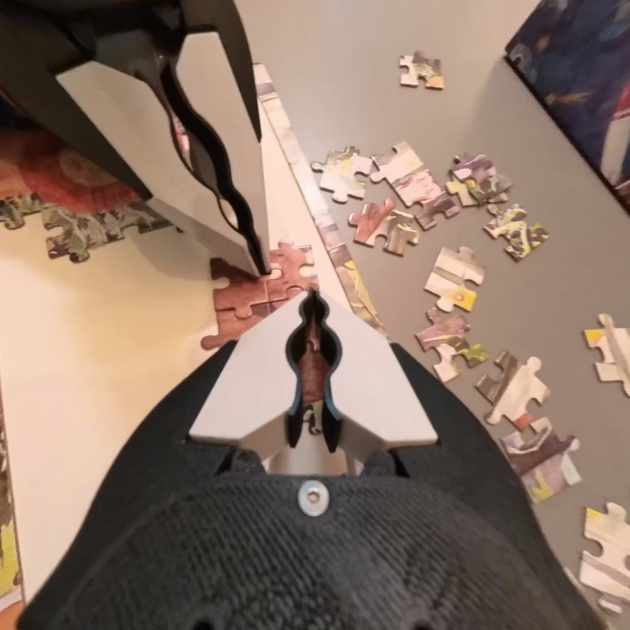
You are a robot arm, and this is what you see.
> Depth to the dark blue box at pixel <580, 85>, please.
Roughly 19.3 cm.
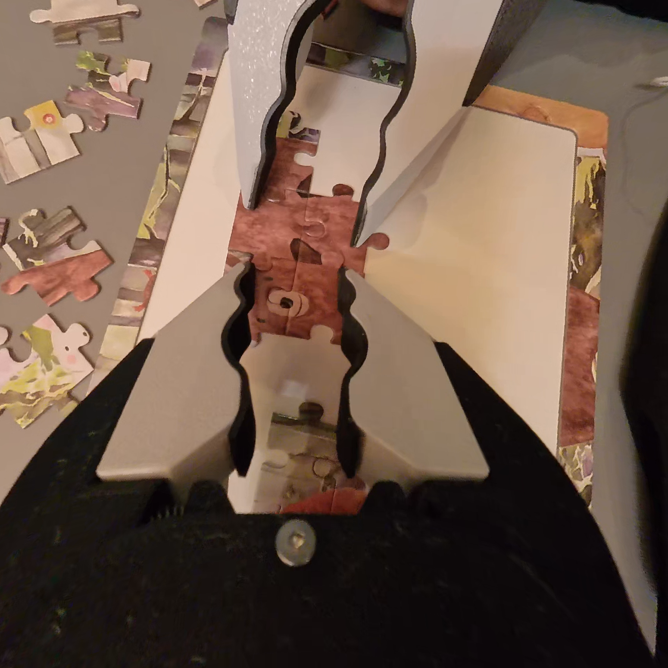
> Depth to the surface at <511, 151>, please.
Roughly 17.8 cm.
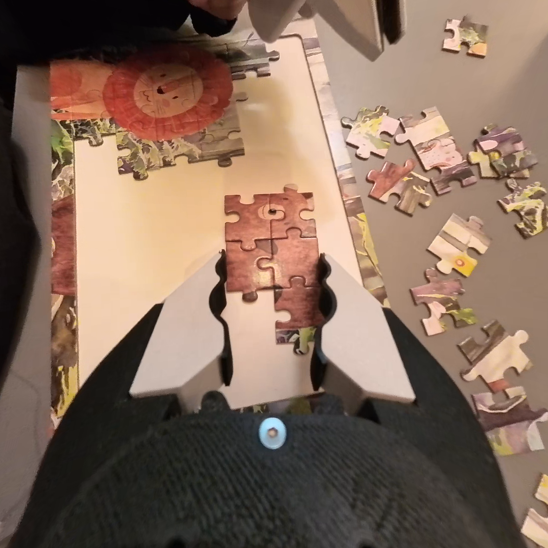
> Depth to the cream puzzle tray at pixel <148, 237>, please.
Roughly 15.9 cm.
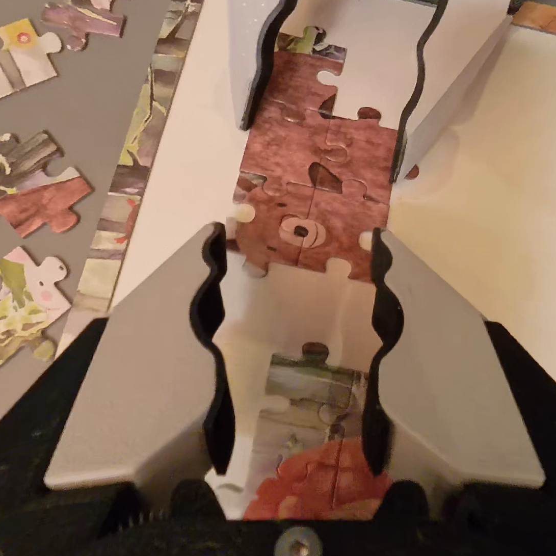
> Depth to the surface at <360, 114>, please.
Roughly 17.3 cm.
